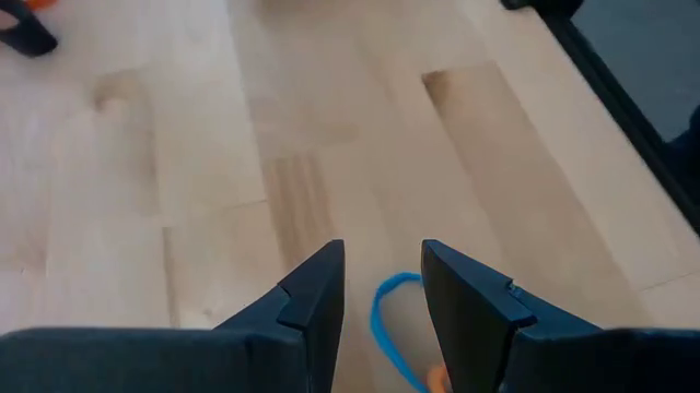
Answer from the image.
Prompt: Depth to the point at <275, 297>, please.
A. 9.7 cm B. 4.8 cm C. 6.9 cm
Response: C

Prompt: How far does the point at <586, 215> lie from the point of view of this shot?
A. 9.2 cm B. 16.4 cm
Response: B

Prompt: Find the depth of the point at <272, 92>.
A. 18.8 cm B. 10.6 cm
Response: A

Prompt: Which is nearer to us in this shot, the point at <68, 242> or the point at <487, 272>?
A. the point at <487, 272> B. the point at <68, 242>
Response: A

